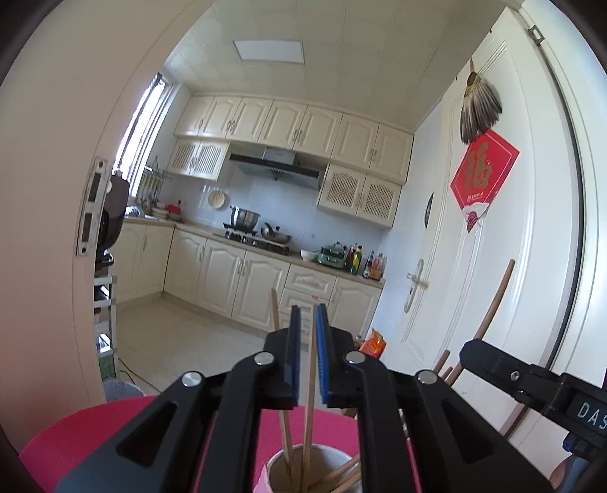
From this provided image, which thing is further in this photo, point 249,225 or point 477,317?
point 249,225

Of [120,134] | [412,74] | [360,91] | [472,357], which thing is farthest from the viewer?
[360,91]

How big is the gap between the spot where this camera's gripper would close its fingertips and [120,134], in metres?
0.37

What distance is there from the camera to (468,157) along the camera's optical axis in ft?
2.24

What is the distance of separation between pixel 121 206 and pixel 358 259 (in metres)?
1.92

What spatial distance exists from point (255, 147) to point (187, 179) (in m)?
1.04

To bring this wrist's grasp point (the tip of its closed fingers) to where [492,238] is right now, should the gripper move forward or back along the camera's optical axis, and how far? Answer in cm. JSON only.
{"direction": "forward", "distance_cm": 36.7}

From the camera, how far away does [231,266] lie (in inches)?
81.15

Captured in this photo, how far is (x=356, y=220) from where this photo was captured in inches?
94.87

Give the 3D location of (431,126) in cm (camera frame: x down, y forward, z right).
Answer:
(-108.1, 153.2, 105.9)

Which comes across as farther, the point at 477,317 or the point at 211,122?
the point at 211,122

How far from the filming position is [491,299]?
0.45 meters

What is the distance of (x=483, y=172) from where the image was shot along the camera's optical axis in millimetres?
571

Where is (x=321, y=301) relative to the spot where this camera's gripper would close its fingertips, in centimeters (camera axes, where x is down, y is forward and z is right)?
(36.8, 187.1, 14.6)

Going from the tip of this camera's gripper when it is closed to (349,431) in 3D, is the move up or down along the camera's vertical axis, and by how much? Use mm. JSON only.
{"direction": "down", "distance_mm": 249}

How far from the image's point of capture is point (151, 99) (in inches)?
69.08

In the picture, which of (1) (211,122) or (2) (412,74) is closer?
(2) (412,74)

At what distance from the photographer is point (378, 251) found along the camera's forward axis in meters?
2.44

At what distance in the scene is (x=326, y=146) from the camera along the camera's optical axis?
6.897ft

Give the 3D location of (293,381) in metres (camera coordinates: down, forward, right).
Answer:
(0.043, 0.071, -0.004)

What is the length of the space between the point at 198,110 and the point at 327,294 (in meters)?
2.53

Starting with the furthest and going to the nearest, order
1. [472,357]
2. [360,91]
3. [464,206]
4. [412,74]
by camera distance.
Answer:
[360,91] → [412,74] → [464,206] → [472,357]

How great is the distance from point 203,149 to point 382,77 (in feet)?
6.58

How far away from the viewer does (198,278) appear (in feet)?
6.89

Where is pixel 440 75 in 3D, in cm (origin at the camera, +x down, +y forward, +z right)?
(-127.5, 107.6, 96.3)

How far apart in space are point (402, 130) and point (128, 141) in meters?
2.86

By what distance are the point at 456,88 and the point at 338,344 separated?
134.6 centimetres
